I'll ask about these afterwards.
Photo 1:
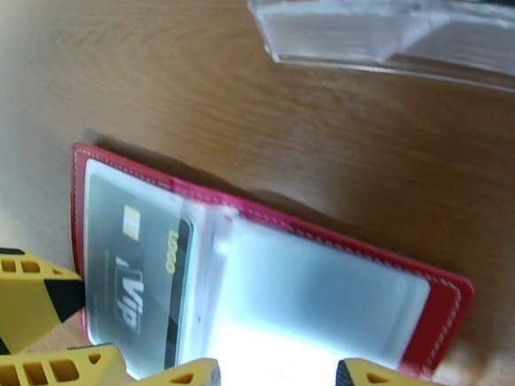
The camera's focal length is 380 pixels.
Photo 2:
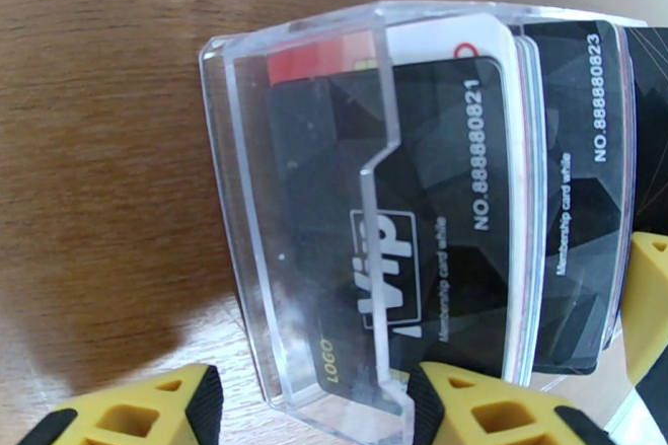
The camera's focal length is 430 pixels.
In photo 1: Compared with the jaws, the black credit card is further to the left in the image.
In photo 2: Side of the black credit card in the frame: right.
